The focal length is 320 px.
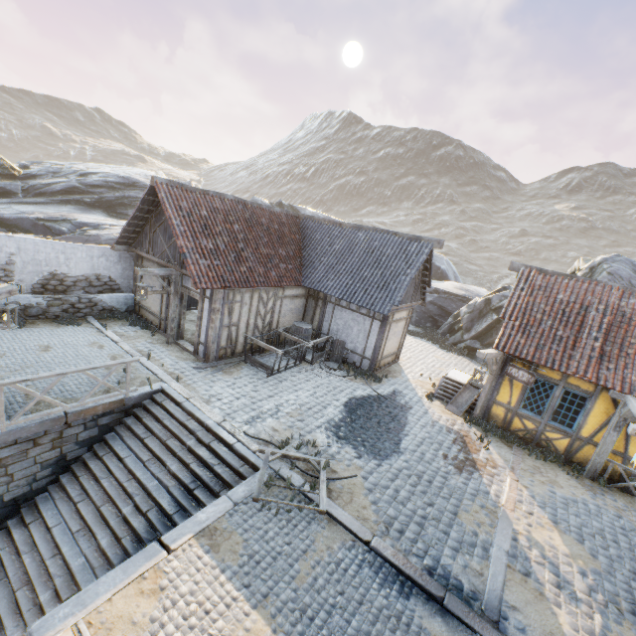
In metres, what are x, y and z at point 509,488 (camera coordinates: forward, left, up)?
(8.59, -5.16, -4.60)

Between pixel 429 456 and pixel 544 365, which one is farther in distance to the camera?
pixel 544 365

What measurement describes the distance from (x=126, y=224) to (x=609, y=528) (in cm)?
1765

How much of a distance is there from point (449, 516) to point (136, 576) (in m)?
6.27

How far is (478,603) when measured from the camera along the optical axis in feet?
18.1

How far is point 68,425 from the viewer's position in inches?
314

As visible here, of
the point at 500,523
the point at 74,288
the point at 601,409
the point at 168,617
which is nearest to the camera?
the point at 168,617

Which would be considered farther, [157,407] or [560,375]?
[560,375]

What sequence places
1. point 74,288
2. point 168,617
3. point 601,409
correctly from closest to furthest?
point 168,617 < point 601,409 < point 74,288

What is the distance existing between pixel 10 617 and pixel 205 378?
20.8 feet

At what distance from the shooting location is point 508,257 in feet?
202

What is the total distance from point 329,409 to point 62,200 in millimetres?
24300

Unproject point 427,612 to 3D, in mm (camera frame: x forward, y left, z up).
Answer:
(5242, -1810, -4857)

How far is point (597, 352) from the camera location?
382 inches

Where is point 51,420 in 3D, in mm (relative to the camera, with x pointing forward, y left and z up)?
(7523, 6313, -2433)

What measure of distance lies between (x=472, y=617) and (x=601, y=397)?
26.0 feet

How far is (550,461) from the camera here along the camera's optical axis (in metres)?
10.3

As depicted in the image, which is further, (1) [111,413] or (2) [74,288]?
(2) [74,288]

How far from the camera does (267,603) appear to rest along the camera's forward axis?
4.89 meters

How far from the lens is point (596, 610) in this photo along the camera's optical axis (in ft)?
19.2

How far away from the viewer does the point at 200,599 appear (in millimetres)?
4754

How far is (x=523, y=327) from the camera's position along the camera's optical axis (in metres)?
10.9

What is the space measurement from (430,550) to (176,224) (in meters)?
11.3
